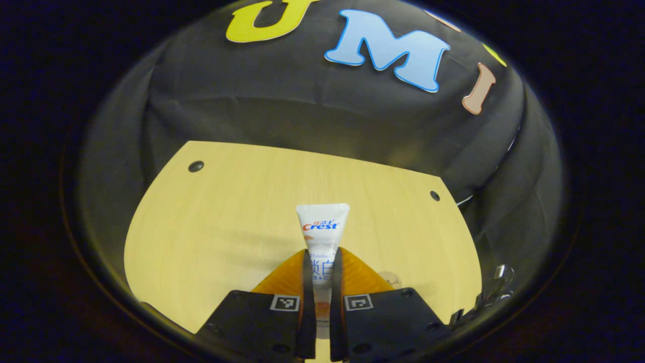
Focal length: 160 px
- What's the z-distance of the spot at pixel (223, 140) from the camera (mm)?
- 621 mm.
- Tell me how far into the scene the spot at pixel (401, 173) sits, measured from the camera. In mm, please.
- 679 mm.
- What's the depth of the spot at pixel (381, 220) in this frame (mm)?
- 449 mm.
